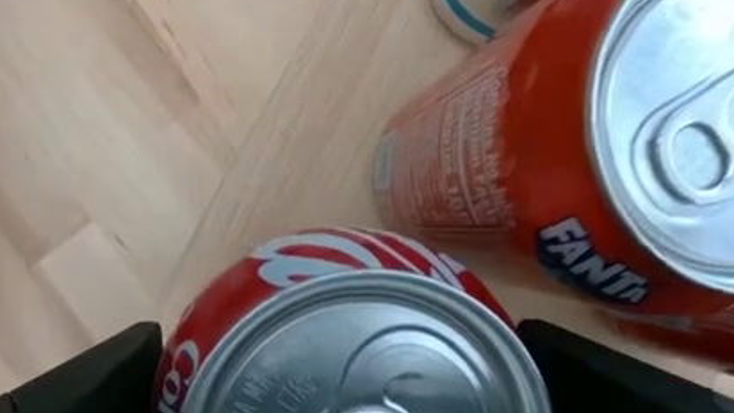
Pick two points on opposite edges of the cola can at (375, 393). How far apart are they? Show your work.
True span: about 5.6 cm
Endpoints: (155, 393), (544, 393)
Span in pixels = 544 - 155 = 389 px
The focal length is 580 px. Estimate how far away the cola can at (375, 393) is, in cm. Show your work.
Depth = focal length * true span / span in pixels = 580 * 5.6 / 389 = 8.3 cm
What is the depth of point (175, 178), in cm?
34.2
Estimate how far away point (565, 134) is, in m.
0.09
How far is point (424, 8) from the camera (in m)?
0.20
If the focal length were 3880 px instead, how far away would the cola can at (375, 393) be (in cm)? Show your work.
Depth = focal length * true span / span in pixels = 3880 * 5.6 / 389 = 55.9 cm
